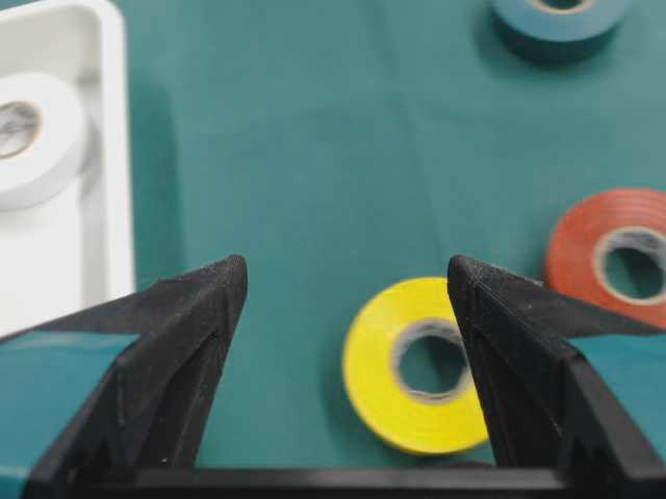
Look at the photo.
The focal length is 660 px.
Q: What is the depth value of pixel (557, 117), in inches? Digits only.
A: 13.1
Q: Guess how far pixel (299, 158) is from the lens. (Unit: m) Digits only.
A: 0.343
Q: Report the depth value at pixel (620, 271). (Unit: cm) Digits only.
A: 29.6
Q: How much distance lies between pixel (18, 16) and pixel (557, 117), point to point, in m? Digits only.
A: 0.287
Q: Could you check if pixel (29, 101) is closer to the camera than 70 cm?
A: Yes.
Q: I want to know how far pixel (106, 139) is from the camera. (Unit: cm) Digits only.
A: 31.2
